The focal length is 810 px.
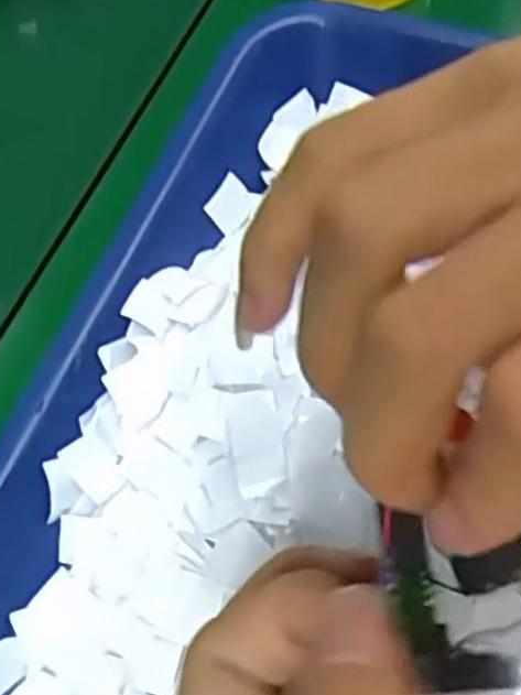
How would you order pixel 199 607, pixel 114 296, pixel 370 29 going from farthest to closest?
pixel 370 29 → pixel 114 296 → pixel 199 607

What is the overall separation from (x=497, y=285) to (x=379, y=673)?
63mm

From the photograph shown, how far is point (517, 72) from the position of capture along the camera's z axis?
0.14 metres

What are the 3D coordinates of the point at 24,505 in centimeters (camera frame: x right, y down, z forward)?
(-7.0, 4.6, 24.4)

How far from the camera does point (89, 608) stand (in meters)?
0.24

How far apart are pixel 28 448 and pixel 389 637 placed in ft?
0.47

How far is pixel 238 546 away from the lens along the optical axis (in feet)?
0.78

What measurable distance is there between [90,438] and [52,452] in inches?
0.50

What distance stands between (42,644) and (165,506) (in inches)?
2.08

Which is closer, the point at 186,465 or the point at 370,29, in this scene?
the point at 186,465

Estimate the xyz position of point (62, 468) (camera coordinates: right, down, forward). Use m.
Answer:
(-0.060, 0.036, 0.248)

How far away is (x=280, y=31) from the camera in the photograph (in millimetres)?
303

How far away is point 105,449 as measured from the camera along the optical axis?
25.5 centimetres

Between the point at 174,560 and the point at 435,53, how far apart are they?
0.20 m

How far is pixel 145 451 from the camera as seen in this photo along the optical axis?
255 millimetres

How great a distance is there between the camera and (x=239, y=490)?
242 mm

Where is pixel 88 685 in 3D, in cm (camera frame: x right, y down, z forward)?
(-4.9, 9.7, 23.9)

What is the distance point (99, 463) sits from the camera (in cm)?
25.3

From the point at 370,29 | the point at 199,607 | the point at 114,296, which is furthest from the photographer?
the point at 370,29

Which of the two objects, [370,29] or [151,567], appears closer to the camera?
[151,567]

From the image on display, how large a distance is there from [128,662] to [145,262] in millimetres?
124

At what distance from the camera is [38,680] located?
24.2 centimetres
